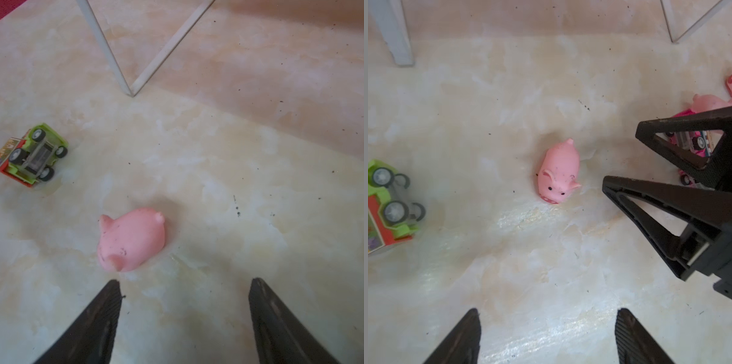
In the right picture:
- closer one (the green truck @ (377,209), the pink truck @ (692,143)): green truck
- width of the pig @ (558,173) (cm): 3.2
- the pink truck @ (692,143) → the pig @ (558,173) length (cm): 14.6
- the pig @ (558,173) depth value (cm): 17.2
